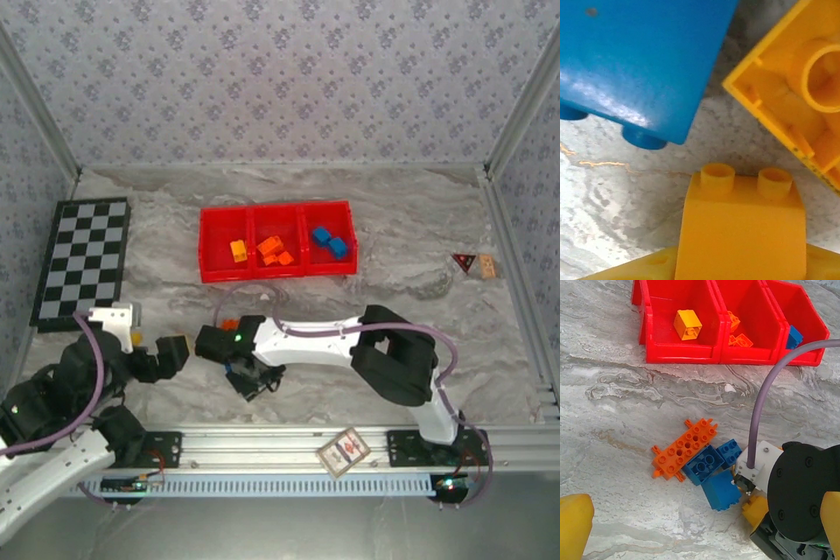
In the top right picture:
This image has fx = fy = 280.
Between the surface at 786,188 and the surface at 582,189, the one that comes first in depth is the surface at 786,188.
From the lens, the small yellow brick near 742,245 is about 65 millimeters away.
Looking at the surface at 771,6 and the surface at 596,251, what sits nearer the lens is the surface at 771,6.
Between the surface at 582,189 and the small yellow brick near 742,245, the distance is 55 millimeters.
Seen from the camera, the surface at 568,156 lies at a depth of 88 millimeters.
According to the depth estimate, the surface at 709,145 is 83 millimeters from the camera.
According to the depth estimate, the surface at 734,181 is 78 millimeters from the camera.
